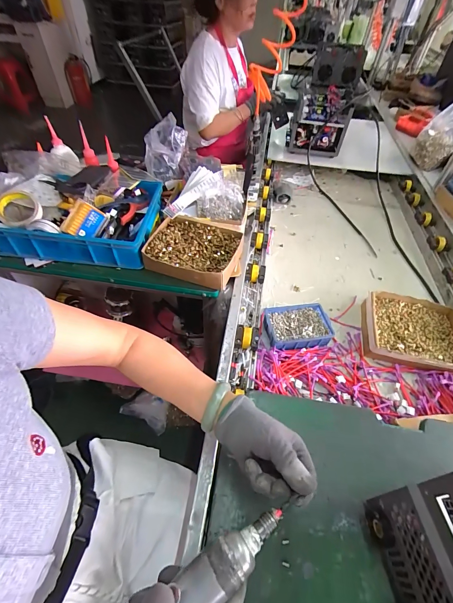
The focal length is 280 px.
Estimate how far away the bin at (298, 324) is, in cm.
68.0
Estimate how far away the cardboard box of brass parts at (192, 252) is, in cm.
71.4
